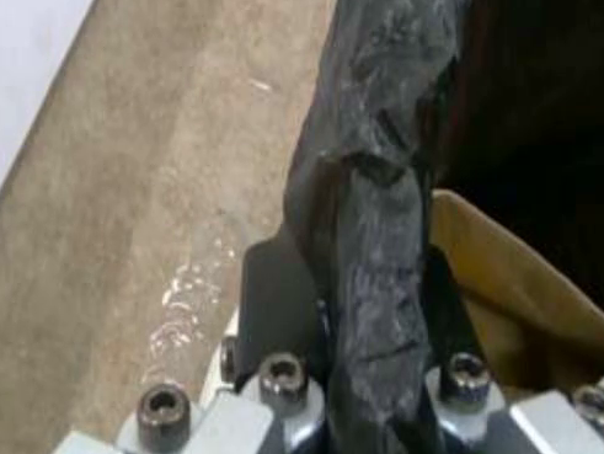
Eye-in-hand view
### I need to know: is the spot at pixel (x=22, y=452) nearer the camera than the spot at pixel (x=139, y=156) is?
yes

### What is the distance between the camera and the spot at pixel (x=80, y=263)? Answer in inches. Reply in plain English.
In this image, the depth of the spot at pixel (x=80, y=263) is roughly 22.2 inches.

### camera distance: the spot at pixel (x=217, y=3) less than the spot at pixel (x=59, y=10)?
no

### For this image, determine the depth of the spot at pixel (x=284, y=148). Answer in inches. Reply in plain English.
The range from the camera to the spot at pixel (x=284, y=148) is 25.3 inches.

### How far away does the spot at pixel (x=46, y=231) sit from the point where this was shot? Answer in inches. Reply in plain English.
In this image, the depth of the spot at pixel (x=46, y=231) is roughly 22.6 inches.

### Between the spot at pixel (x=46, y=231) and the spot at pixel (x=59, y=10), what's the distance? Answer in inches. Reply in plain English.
The distance of the spot at pixel (x=46, y=231) from the spot at pixel (x=59, y=10) is about 7.1 inches.

